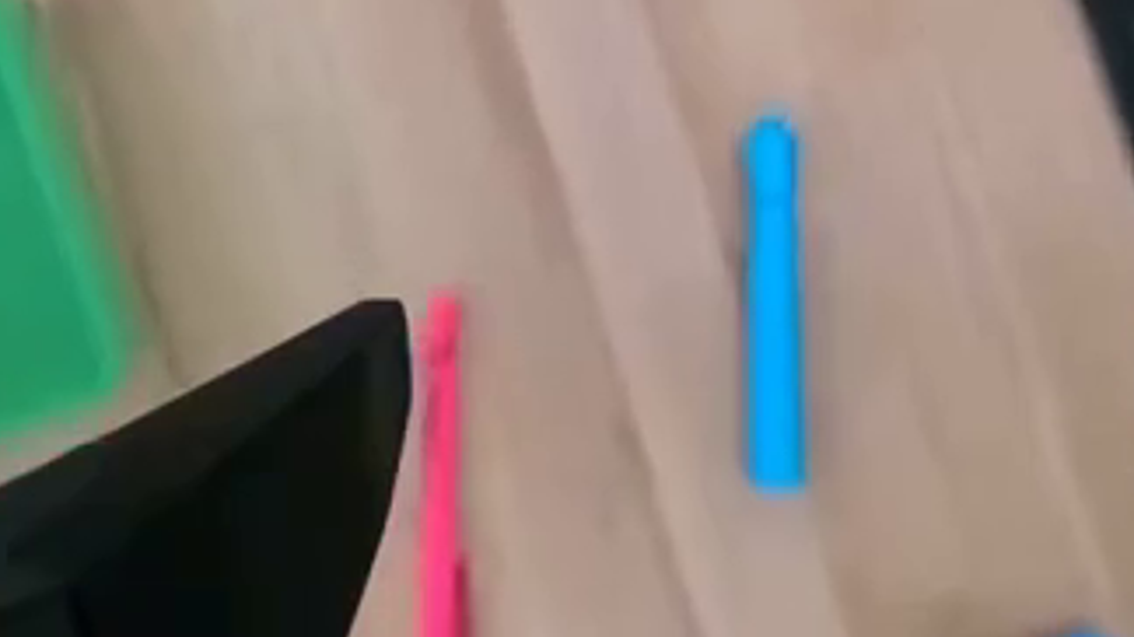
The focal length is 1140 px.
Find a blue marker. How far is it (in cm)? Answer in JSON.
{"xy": [768, 148], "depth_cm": 38.3}
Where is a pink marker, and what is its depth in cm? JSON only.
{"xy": [442, 607], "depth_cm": 35.8}
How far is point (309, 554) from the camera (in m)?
0.08
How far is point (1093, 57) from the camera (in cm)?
40.8
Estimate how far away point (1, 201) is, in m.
0.36
